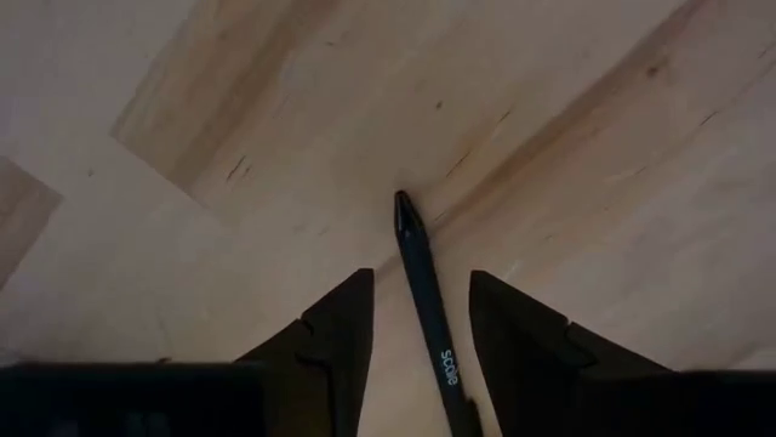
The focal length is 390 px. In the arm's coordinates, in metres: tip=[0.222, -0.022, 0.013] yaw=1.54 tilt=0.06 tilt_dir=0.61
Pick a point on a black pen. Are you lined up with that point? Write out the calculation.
Black pen: pixel (427, 308)
Where the gripper would land: (418, 252)
Error right in the picture ≈ 0.004 m
Error up in the picture ≈ -0.024 m
Picture right, in the arm's axes = (cos(yaw), sin(yaw)) = (cos(1.54), sin(1.54)) = (0.031, 1.000)
Picture up, in the arm's axes = (-sin(yaw), cos(yaw)) = (-1.000, 0.031)
Move = error right × picture right + error up × picture up = 0.004 × (0.031, 1.000) + (-0.024) × (-1.000, 0.031) = (0.024, 0.003) m
Target = tip + move = (0.222, -0.022) + (0.024, 0.003) = (0.246, -0.019) m
Distance to move = √(0.024² + 0.003²) = 0.024 m
Lined up (within 0.02 m)? 0.024 ≥ 0.02, so no
